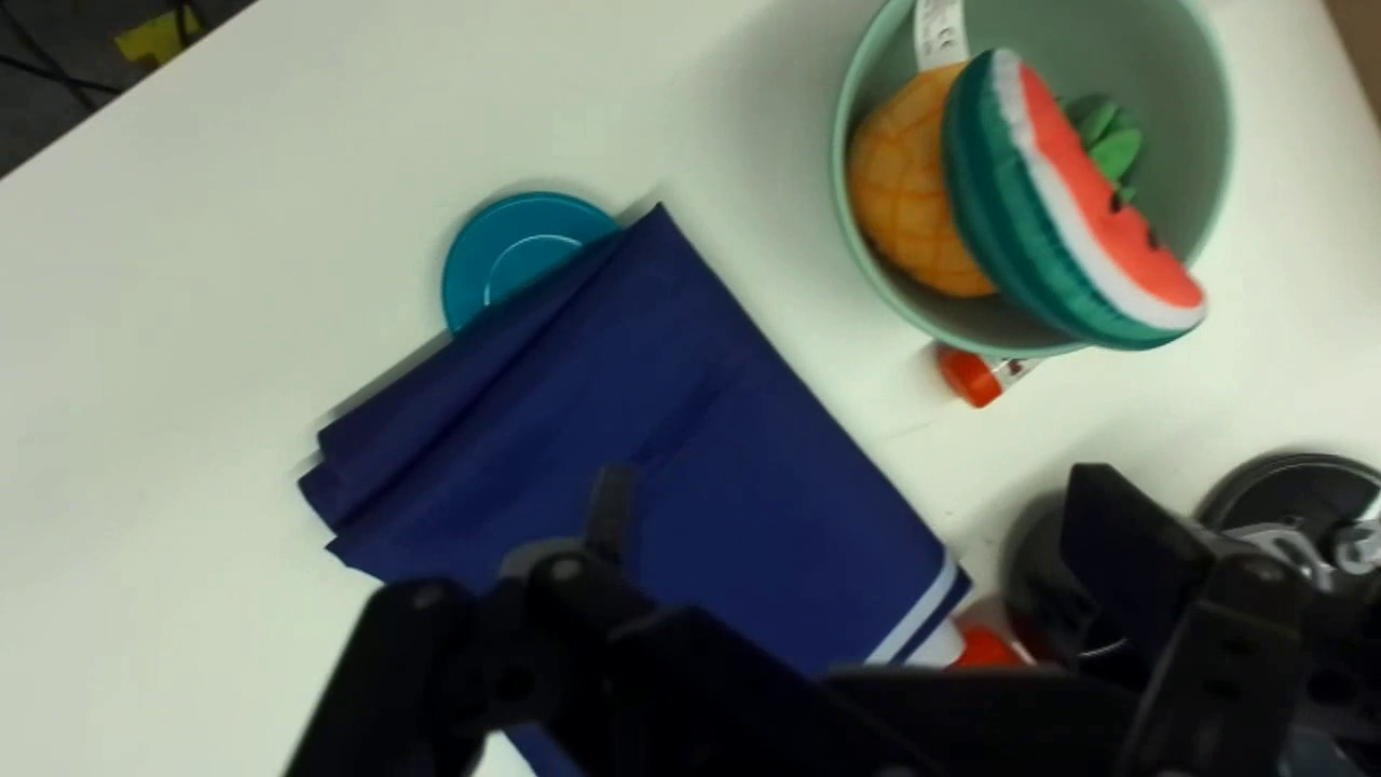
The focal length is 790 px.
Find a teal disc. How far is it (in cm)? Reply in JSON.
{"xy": [517, 255], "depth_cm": 38.3}
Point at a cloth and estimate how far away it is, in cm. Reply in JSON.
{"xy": [692, 431], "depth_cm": 39.4}
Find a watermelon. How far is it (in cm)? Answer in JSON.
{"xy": [1069, 216], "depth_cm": 27.7}
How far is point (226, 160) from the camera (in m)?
0.369
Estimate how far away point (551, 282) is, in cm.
37.6
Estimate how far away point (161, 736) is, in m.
0.422
